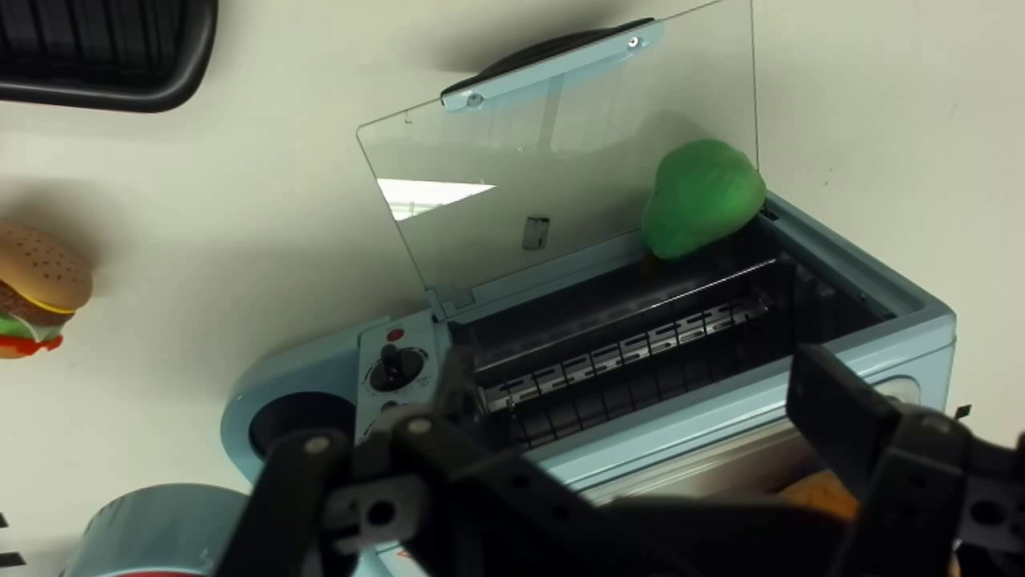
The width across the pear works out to 7 centimeters.
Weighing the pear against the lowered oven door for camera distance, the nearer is the pear.
